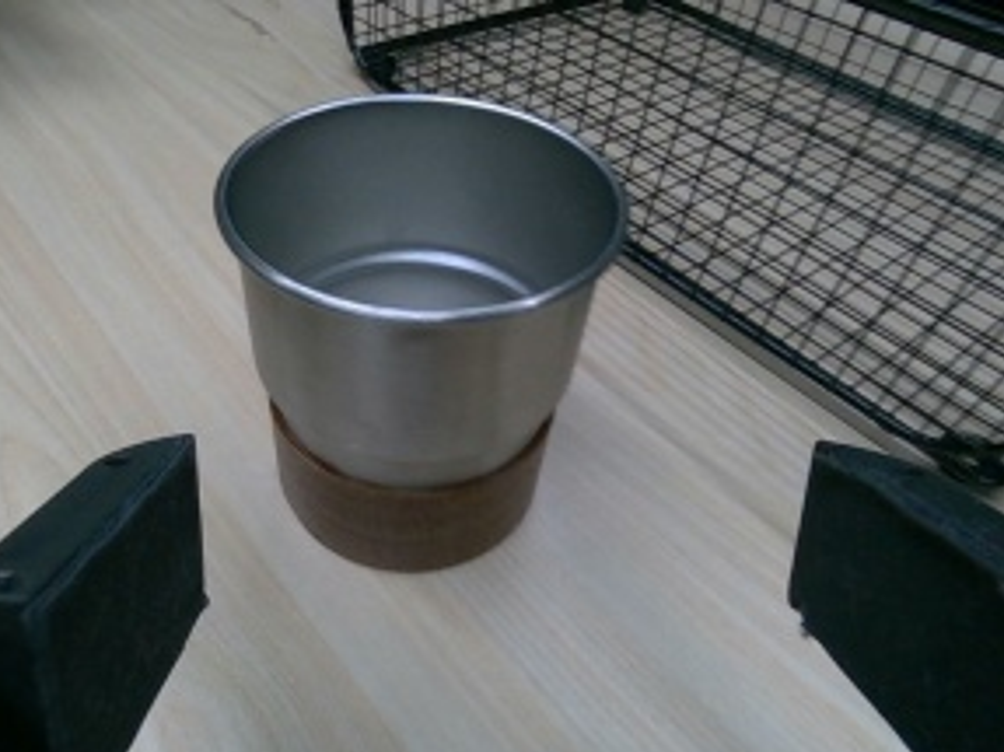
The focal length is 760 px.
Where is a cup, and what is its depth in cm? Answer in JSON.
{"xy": [418, 369], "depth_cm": 12.8}
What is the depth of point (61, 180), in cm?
29.0
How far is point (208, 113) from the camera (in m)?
0.33
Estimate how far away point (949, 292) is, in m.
0.27
